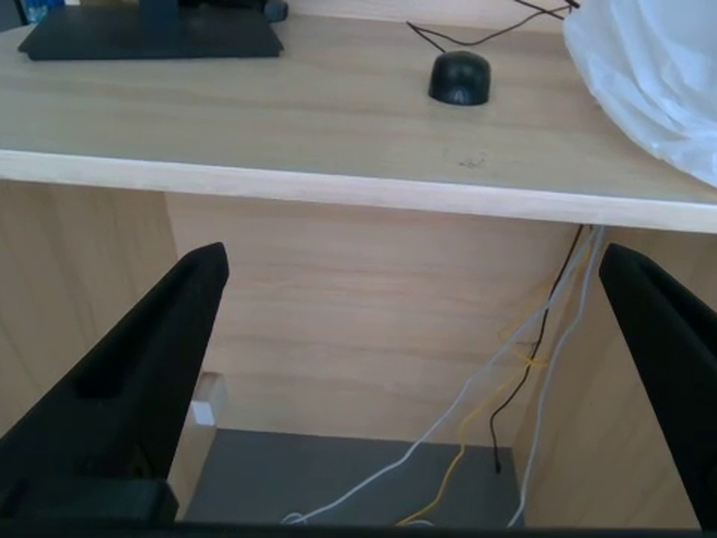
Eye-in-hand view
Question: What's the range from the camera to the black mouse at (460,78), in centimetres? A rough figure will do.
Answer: 38 centimetres.

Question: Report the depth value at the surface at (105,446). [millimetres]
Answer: 72 millimetres.

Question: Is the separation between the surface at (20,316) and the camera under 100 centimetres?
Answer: Yes.

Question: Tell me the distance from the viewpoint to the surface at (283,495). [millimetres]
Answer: 992 millimetres.

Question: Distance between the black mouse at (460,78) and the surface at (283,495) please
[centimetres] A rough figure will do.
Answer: 91 centimetres.

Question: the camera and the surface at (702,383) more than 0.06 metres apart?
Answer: Yes.

